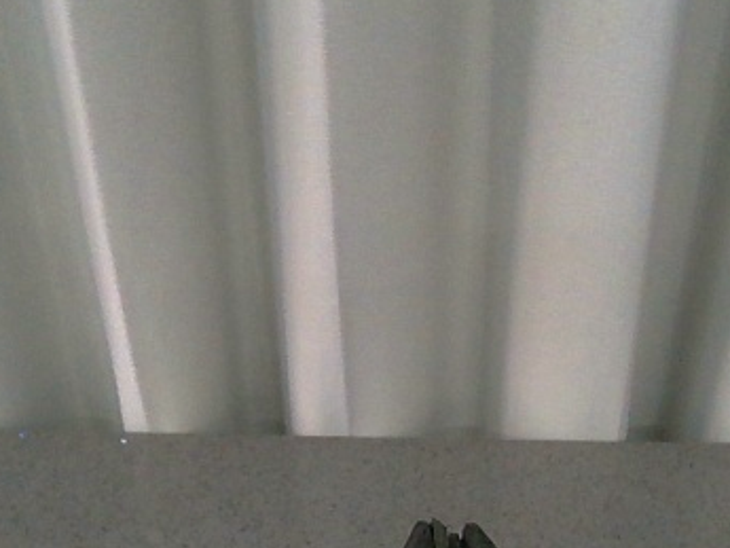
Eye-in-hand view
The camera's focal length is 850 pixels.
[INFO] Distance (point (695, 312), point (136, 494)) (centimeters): 42.5
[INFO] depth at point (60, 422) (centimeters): 68.5
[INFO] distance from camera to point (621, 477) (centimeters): 57.9
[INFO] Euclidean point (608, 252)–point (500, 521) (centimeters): 19.0
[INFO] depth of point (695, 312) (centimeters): 62.5
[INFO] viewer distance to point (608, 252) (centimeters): 55.7
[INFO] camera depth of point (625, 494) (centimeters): 56.1
